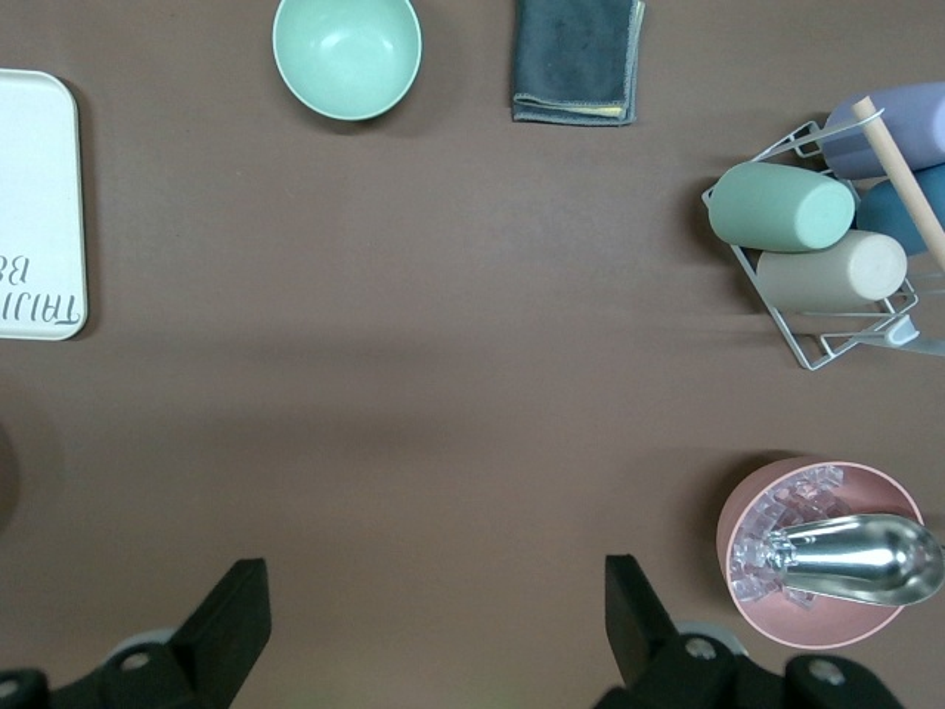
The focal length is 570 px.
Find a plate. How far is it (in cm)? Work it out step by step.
Position in the image: (45, 303)
Edges: (43, 73), (43, 338)
Size in pixels = 338 − 73 = 265 px
Actual size ≈ 26.5 cm
Distance from the camera = focal length × actual size / size in pixels = 570 × 26.5 / 265 = 57.0 cm
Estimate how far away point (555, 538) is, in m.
0.64
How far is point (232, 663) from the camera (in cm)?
12.6
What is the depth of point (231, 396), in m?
0.61
